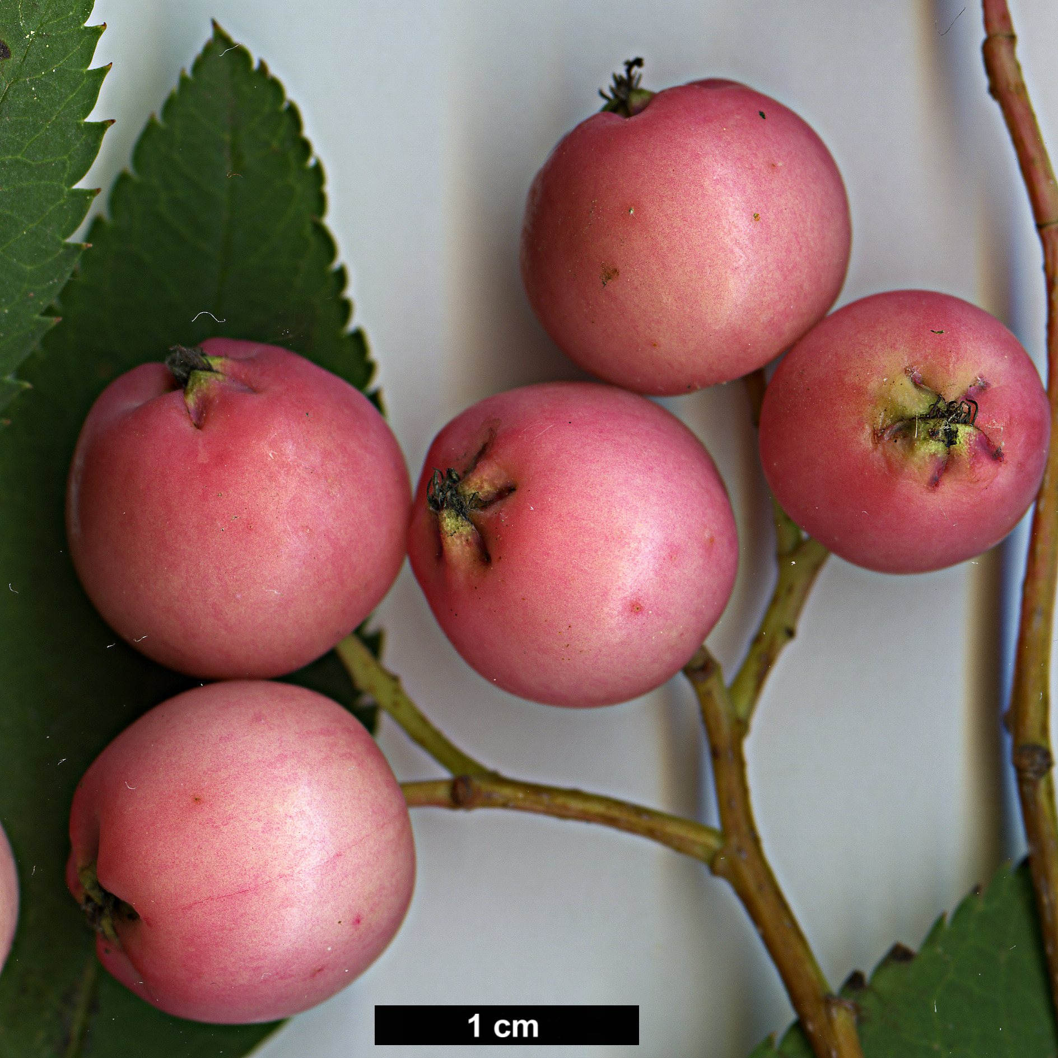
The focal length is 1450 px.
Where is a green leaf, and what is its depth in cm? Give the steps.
Location: (211, 235)
Endpoints: (85, 413), (272, 79)
Span in the image = √((272 - 85)² + (413 - 79)²) = 383 px
Physical span ≈ 1.6 cm
Depth = focal length × physical span / span in the image = 1450 × 1.6 / 383 = 6.1 cm
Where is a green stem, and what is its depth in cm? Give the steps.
Location: (504, 788)
Endpoints: (336, 648), (708, 858)
Span in the image = √((708 - 336)² + (858 - 648)²) = 427 px
Physical span ≈ 1.7 cm
Depth = focal length × physical span / span in the image = 1450 × 1.7 / 427 = 5.8 cm
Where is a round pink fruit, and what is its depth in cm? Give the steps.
Location: (241, 852)
Endpoints: (102, 956), (378, 750)
Span in the image = √((378 - 102)² + (956 - 750)²) = 344 px
Physical span ≈ 1.2 cm
Depth = focal length × physical span / span in the image = 1450 × 1.2 / 344 = 5.1 cm
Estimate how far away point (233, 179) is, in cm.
5.9
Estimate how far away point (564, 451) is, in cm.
5.2
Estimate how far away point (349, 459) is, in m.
0.05
